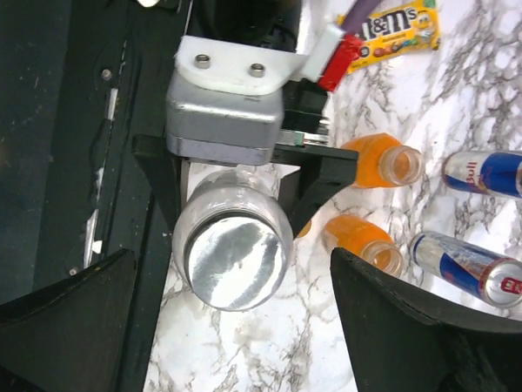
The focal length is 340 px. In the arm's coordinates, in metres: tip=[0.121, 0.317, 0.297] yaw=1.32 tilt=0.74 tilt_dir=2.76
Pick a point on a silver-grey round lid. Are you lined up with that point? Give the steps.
Silver-grey round lid: at (237, 260)
Going straight down, the gripper lands at: (228, 243)
Gap right in the picture ≈ 0.004 m
Gap up in the picture ≈ -0.009 m
Picture right, in the arm's axes = (cos(yaw), sin(yaw)) = (cos(1.32), sin(1.32)) = (0.248, 0.969)
Picture up, in the arm's axes = (-sin(yaw), cos(yaw)) = (-0.969, 0.248)
Move = gap right × picture right + gap up × picture up = 0.004 × (0.248, 0.969) + (-0.009) × (-0.969, 0.248) = (0.010, 0.002) m
Goal = tip + move = (0.121, 0.317) + (0.010, 0.002) = (0.131, 0.319) m
Length of the move = √(0.010² + 0.002²) = 0.010 m
Lined up (within 0.02 m)? 0.010 < 0.02, so yes
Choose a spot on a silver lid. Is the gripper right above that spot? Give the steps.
Silver lid: at (503, 278)
Going straight down, the gripper lands at: (228, 243)
Gap right in the picture ≈ 0.281 m
Gap up in the picture ≈ -0.078 m
Picture right, in the arm's axes = (cos(yaw), sin(yaw)) = (cos(1.32), sin(1.32)) = (0.248, 0.969)
Picture up, in the arm's axes = (-sin(yaw), cos(yaw)) = (-0.969, 0.248)
Move = gap right × picture right + gap up × picture up = 0.281 × (0.248, 0.969) + (-0.078) × (-0.969, 0.248) = (0.145, 0.253) m
Goal = tip + move = (0.121, 0.317) + (0.145, 0.253) = (0.266, 0.570) m
Length of the move = √(0.145² + 0.253²) = 0.292 m
Lined up (within 0.02 m)? 0.292 ≥ 0.02, so no
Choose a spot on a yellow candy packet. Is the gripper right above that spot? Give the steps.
Yellow candy packet: at (406, 28)
Going straight down, the gripper lands at: (228, 243)
Gap right in the picture ≈ 0.225 m
Gap up in the picture ≈ 0.192 m
Picture right, in the arm's axes = (cos(yaw), sin(yaw)) = (cos(1.32), sin(1.32)) = (0.248, 0.969)
Picture up, in the arm's axes = (-sin(yaw), cos(yaw)) = (-0.969, 0.248)
Move = gap right × picture right + gap up × picture up = 0.225 × (0.248, 0.969) + 0.192 × (-0.969, 0.248) = (-0.130, 0.266) m
Goal = tip + move = (0.121, 0.317) + (-0.130, 0.266) = (-0.009, 0.583) m
Length of the move = √((-0.130)² + 0.266²) = 0.296 m
Lined up (within 0.02 m)? 0.296 ≥ 0.02, so no
